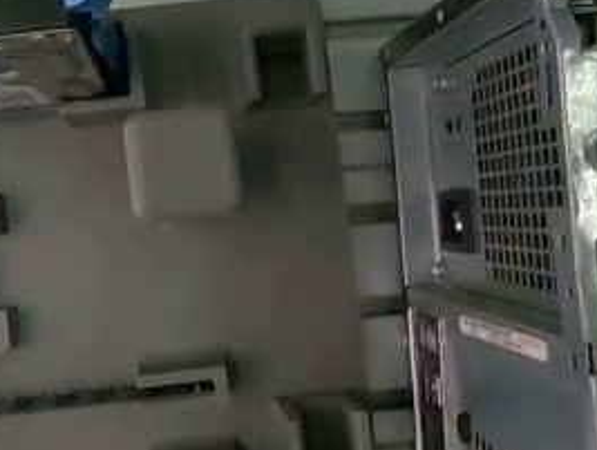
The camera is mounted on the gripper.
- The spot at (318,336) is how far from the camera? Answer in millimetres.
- 377 millimeters.
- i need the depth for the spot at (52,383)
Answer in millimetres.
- 360 millimeters.
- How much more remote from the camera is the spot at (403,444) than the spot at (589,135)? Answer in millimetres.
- 170 millimeters.
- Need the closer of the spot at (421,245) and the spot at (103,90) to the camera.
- The spot at (103,90).
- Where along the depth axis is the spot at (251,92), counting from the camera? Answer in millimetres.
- 334 millimeters.
